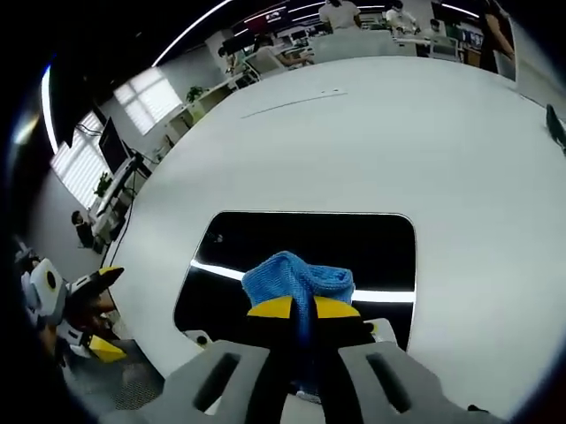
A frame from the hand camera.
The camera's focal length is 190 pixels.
1. What's the distance between the crumpled blue cleaning cloth @ [299, 277] and the spot at [284, 163]? Answer in a sentence.
The actual distance between the crumpled blue cleaning cloth @ [299, 277] and the spot at [284, 163] is close to 18.5cm.
2. distance from camera to the crumpled blue cleaning cloth @ [299, 277]? Answer in a sentence.
The distance from the camera to the crumpled blue cleaning cloth @ [299, 277] is 11.1cm.
3. What is the depth value of the spot at [179, 171]? Answer in a sentence.
In this image, the depth of the spot at [179, 171] is roughly 42.6cm.
4. camera to the spot at [257, 68] distance pls
Answer in a sentence.
The spot at [257, 68] has a depth from the camera of 157.0cm.
5. What's the 3D distance the spot at [257, 68] to the spot at [282, 265]? Answer in a sentence.
The 3D distance between the spot at [257, 68] and the spot at [282, 265] comes to 224.2cm.
6. Report the depth value at the spot at [284, 163]. Answer in a sentence.
The distance from the camera to the spot at [284, 163] is 25.7cm.
7. Depth reading at the spot at [449, 267]? Answer in a sentence.
The estimated depth of the spot at [449, 267] from the camera is 10.6cm.
